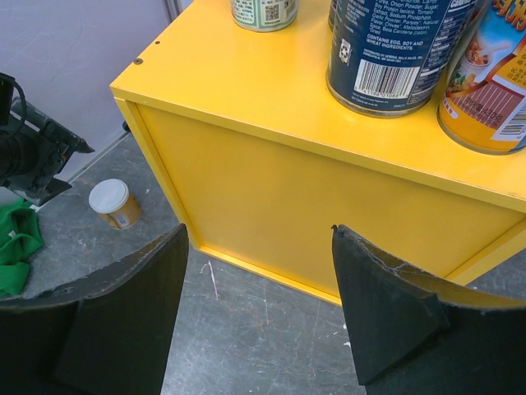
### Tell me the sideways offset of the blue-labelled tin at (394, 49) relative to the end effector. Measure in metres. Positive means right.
0.082

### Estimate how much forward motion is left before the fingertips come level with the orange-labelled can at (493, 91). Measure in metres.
0.085

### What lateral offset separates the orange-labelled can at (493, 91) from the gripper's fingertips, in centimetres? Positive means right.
13.8

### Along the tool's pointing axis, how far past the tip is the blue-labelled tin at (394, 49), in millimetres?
109

